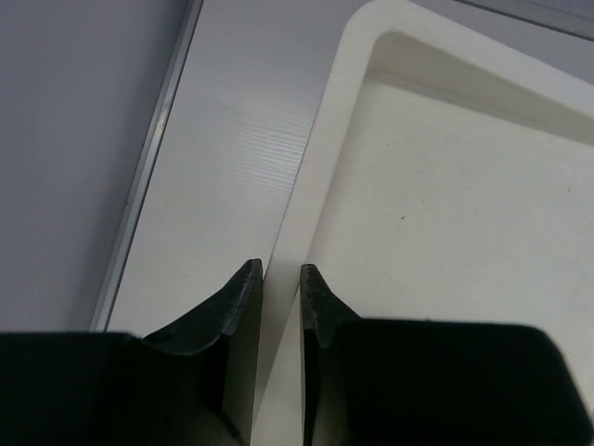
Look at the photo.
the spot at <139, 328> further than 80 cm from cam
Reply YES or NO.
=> NO.
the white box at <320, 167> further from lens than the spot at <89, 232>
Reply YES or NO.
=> NO.
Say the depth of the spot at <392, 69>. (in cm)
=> About 15.6 cm.
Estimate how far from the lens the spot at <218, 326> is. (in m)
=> Depth: 0.081 m.
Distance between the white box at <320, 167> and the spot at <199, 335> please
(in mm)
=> The distance is about 81 mm.
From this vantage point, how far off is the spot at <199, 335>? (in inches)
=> Its depth is about 2.9 in.
